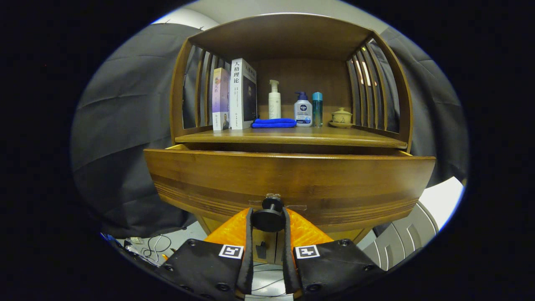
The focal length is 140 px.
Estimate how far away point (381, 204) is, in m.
0.13
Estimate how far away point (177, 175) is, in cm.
17.6
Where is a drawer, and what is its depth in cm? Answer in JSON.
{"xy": [352, 186], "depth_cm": 13.5}
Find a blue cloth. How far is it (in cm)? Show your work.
Location: (281, 122)
Edges: (252, 123), (296, 122)
Size in the image = sqrt((296 - 252)^2 + (123 - 122)^2) = 44 px
Physical size: about 13.6 cm
Distance = focal length * physical size / size in the image = 140 * 13.6 / 44 = 43.3 cm
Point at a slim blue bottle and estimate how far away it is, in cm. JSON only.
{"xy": [316, 95], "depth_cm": 41.3}
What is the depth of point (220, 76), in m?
0.34
